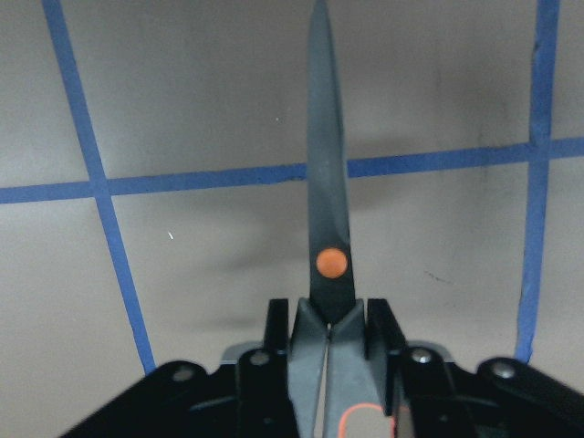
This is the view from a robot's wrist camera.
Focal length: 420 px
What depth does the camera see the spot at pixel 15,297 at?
The spot at pixel 15,297 appears at a camera distance of 0.267m.
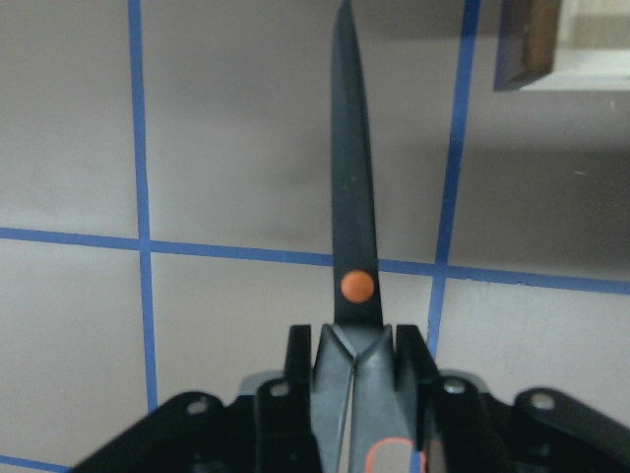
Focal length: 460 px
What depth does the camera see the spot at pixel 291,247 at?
The spot at pixel 291,247 appears at a camera distance of 0.354m.
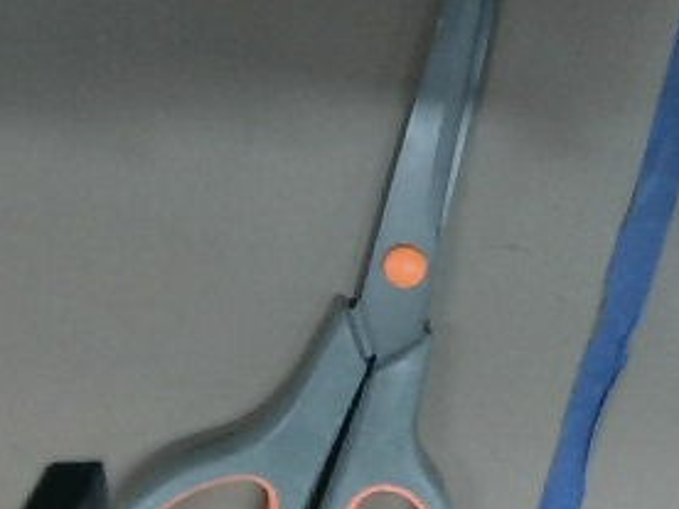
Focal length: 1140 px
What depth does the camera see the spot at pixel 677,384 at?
The spot at pixel 677,384 appears at a camera distance of 0.269m.
